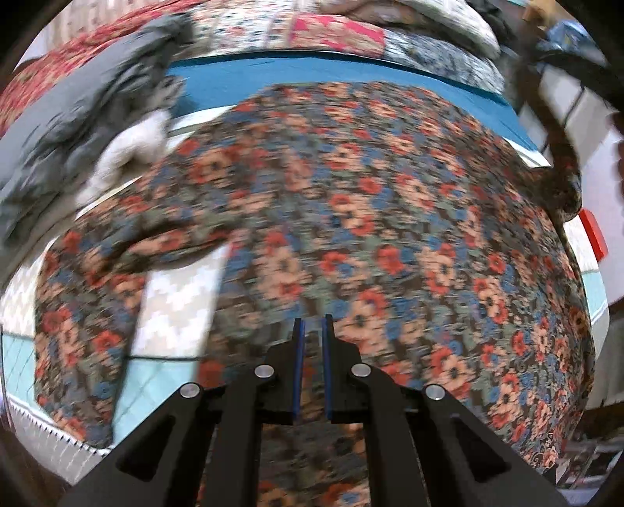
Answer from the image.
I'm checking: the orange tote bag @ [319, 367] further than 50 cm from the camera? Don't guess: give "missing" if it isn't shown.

missing

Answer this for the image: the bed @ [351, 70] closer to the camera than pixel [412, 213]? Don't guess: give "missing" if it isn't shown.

no

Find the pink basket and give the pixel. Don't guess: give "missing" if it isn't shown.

missing

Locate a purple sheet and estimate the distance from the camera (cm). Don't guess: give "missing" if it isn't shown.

missing

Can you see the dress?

yes

